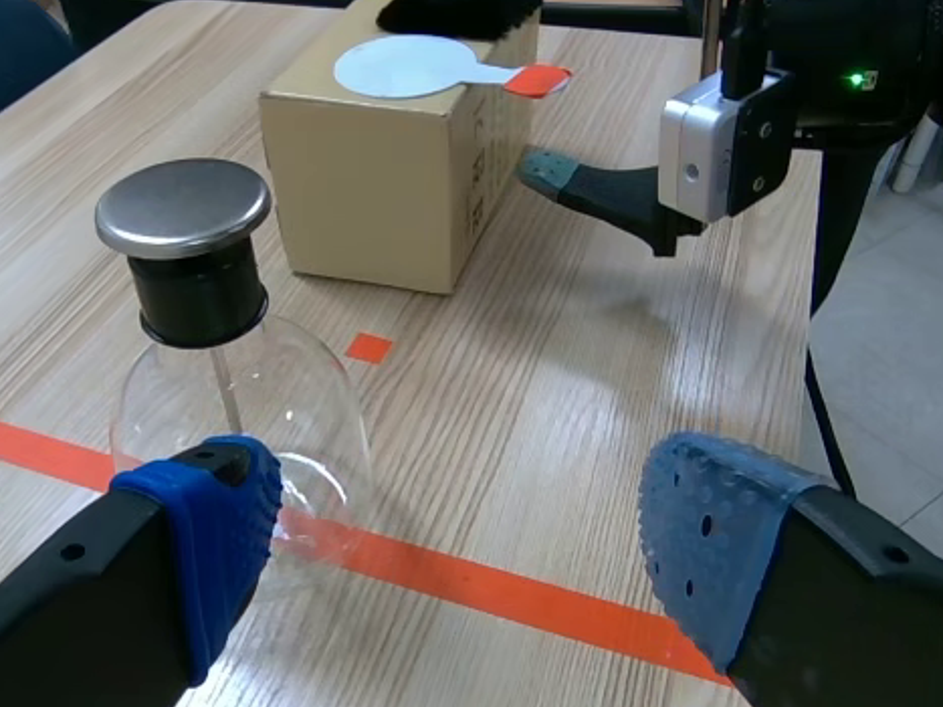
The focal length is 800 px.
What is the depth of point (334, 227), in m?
0.423
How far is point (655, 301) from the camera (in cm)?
41.8
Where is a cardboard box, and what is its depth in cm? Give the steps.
Location: (388, 184)
Endpoints: (295, 60), (471, 248)
Size in the image = sqrt((471 - 295)**2 + (248 - 60)**2) = 258 px
Physical size ~ 13.2 cm
Distance from the camera = focal length * physical size / size in the image = 800 * 13.2 / 258 = 40.9 cm
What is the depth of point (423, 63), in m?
0.388
